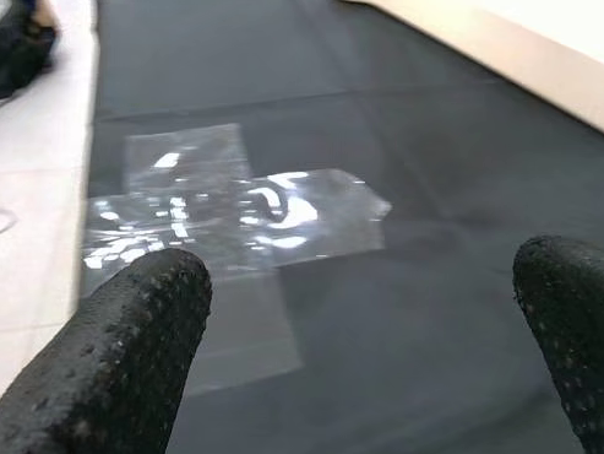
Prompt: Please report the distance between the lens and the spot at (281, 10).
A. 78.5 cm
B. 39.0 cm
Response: B.

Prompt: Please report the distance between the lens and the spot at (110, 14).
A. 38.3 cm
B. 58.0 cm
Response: A.

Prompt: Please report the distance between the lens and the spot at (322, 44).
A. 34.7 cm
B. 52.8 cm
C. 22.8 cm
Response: A.

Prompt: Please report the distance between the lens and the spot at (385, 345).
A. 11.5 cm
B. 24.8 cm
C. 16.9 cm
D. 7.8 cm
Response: C.

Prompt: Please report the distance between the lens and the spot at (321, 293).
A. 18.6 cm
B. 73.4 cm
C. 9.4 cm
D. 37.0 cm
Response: A.

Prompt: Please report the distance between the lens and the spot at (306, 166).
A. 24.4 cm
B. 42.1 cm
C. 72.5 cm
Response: A.

